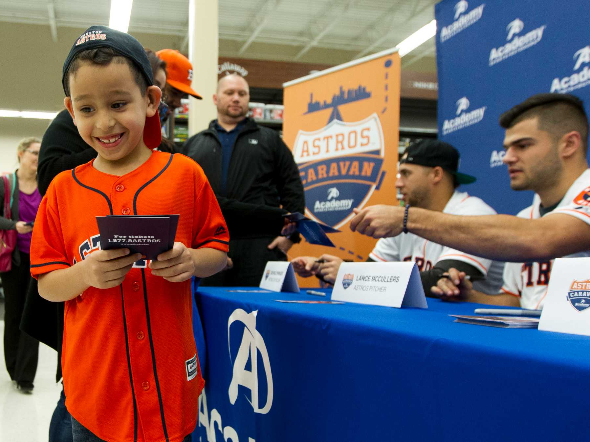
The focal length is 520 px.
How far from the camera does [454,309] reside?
1195 mm

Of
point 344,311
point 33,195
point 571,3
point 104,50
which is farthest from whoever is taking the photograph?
point 33,195

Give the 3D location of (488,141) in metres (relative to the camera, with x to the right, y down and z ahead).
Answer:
(1.05, -0.43, 2.81)

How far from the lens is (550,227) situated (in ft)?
4.43

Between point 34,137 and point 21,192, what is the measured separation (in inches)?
16.3

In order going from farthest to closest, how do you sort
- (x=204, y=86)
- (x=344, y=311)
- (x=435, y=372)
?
(x=204, y=86), (x=344, y=311), (x=435, y=372)

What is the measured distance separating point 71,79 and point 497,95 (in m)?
2.41

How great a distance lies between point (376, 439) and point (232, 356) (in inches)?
24.7

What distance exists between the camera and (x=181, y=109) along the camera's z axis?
5.30m

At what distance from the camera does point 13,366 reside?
313 cm

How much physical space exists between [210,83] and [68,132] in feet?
9.76

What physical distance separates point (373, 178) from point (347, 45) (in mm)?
7708

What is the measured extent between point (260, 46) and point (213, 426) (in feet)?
33.0

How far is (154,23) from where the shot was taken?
903 cm

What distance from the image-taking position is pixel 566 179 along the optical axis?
6.16ft

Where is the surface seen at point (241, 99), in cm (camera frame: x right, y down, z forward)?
(-28, -64, 272)

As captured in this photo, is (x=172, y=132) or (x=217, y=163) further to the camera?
(x=172, y=132)

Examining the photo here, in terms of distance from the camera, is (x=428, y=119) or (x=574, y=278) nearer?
(x=574, y=278)

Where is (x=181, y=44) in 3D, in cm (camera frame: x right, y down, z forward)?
(-211, -329, 952)

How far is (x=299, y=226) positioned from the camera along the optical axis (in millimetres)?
1493

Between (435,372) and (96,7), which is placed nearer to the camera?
(435,372)

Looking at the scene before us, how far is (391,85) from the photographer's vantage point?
3782 millimetres

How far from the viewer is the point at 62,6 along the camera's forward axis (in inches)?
321
